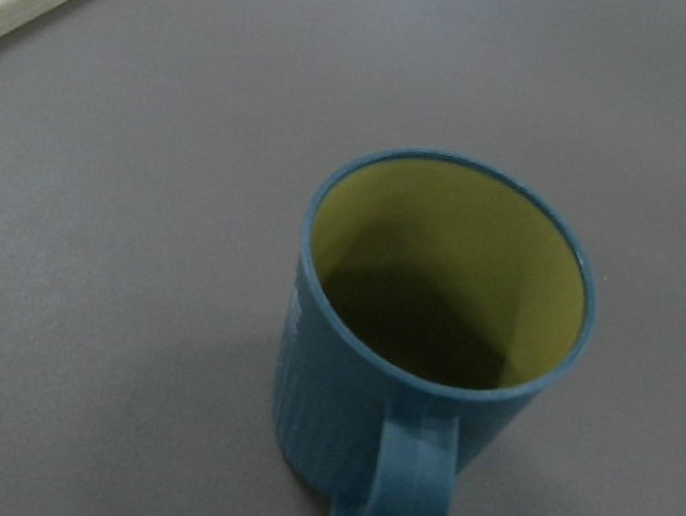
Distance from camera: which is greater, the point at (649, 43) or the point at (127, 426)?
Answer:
point at (649, 43)
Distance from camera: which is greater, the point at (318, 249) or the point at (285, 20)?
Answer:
point at (285, 20)
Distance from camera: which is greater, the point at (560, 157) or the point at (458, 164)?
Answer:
point at (560, 157)
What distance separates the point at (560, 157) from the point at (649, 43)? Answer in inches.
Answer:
7.0
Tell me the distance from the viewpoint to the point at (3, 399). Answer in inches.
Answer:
8.7
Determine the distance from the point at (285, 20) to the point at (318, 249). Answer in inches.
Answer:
9.8
